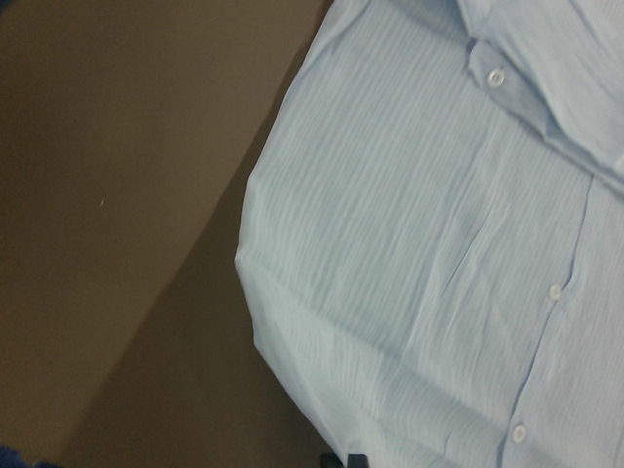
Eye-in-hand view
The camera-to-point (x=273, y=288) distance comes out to 275 mm.
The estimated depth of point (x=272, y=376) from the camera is 275 mm.
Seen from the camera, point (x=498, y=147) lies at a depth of 353 mm.
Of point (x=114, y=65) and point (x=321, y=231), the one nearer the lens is point (x=114, y=65).
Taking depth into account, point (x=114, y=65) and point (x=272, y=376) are 201 mm apart.
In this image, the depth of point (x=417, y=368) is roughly 305 mm.
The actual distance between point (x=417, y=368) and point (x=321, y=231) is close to 113 mm.
